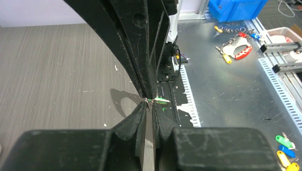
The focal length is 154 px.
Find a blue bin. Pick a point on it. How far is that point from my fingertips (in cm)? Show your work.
Where the fingertips would meet: at (148, 104), depth ≈ 14.9 cm
Blue bin: at (235, 8), depth ≈ 71.2 cm
Forward = object depth - fingertip depth = 71.2 - 14.9 = 56.3 cm
Right of the fingertips ≈ 39.7 cm
Down from the fingertips ≈ -38.1 cm
Total distance = √(forward² + right² + down²) = √(56.3² + 39.7² + (-38.1)²) = 78.7 cm
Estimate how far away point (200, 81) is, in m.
0.608
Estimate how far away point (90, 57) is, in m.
0.651
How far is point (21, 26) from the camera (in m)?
0.735
